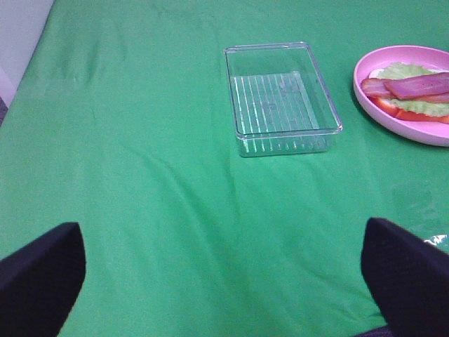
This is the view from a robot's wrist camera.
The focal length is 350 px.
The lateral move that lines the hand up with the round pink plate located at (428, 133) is twenty-seven centimetres right.
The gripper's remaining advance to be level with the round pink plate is thirty-two centimetres.
